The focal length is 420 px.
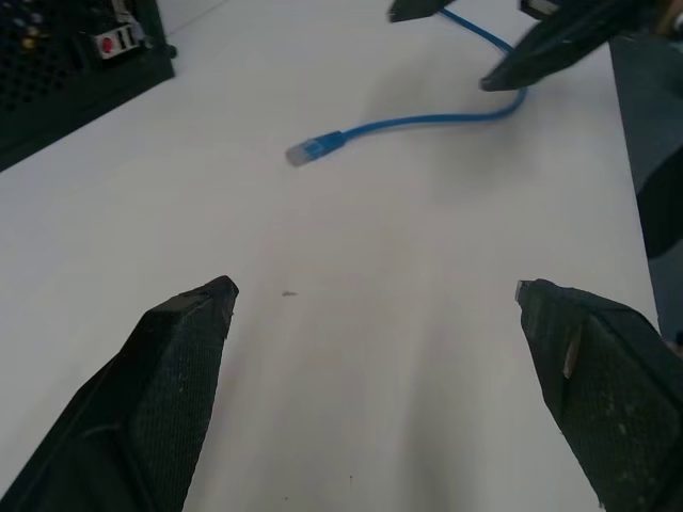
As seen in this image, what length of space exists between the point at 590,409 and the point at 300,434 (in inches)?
4.10

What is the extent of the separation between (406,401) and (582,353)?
96 millimetres

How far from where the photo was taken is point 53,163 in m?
0.250

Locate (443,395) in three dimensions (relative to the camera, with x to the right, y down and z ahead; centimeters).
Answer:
(4.0, 5.3, 16.3)

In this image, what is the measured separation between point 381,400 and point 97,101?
0.265m

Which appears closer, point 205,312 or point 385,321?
point 205,312

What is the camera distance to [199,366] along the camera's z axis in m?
0.080

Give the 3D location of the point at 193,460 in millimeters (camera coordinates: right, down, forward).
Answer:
(-27, 37, 76)

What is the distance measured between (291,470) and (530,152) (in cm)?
23.8

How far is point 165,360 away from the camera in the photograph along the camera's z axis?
6.7cm

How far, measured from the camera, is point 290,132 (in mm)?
275

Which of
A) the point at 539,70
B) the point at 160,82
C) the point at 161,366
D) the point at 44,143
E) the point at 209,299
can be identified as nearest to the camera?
the point at 161,366

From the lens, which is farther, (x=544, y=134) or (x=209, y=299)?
(x=544, y=134)

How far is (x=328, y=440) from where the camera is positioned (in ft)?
0.493

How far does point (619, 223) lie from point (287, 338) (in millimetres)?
197

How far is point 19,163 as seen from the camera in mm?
248

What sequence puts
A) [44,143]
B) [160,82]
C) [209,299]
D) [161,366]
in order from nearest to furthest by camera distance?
1. [161,366]
2. [209,299]
3. [44,143]
4. [160,82]

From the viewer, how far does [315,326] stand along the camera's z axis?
18.0 cm

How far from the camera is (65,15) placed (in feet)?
0.786

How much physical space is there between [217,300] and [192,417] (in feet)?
0.083

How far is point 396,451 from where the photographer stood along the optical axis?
0.149 m

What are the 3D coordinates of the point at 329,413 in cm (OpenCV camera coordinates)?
(-0.4, 5.8, 15.7)

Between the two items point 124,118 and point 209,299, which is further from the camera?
point 124,118
